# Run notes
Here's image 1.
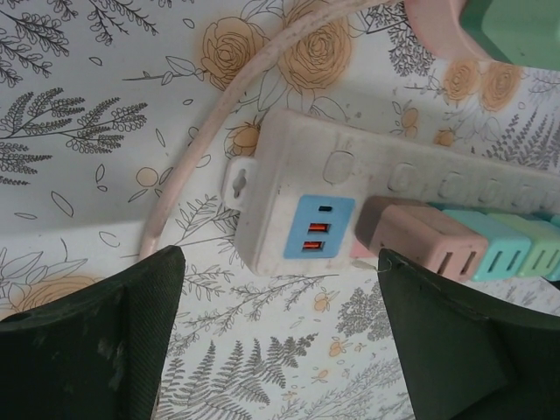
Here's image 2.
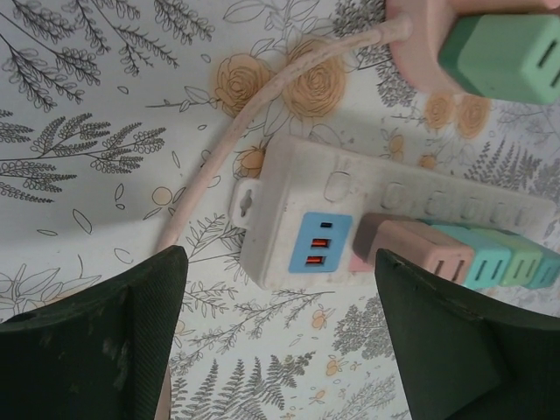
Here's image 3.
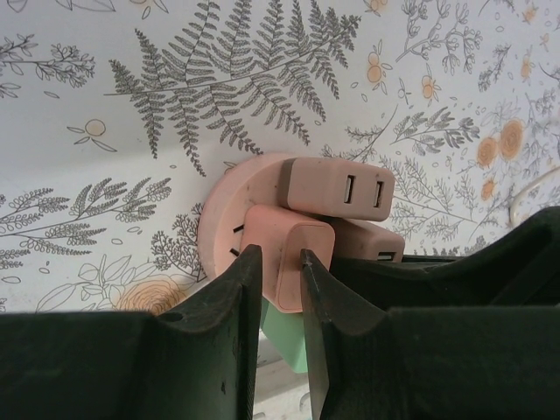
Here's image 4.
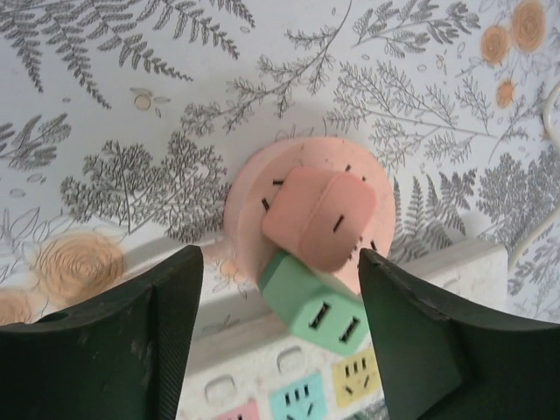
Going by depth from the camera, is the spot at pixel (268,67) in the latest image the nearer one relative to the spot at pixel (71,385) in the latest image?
No
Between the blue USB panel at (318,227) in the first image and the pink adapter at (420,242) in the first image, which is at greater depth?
The blue USB panel is further away.
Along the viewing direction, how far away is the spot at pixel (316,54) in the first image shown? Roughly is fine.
Roughly 0.16 metres.
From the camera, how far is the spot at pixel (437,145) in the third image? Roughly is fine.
Close to 0.29 metres.
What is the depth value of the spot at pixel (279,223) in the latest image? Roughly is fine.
It's about 0.16 metres away.
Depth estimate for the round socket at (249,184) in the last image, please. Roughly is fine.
Somewhere near 0.17 metres.
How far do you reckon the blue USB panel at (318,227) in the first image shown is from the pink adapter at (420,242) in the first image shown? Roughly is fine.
Straight line: 0.05 metres.
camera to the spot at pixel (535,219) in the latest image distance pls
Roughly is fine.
0.31 metres from the camera.
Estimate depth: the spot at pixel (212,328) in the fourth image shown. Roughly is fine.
Looks like 0.21 metres.
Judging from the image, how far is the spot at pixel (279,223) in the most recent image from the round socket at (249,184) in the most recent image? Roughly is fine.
approx 0.03 metres
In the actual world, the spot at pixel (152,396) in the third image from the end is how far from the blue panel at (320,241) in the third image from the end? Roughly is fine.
0.11 metres or so.
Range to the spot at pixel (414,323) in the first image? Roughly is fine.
Roughly 0.11 metres from the viewpoint.
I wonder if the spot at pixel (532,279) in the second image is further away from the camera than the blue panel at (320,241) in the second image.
Yes
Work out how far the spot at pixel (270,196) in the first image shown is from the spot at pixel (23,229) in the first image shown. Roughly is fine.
Approximately 0.10 metres.
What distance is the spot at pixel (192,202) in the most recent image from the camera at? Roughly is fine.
0.19 metres from the camera.
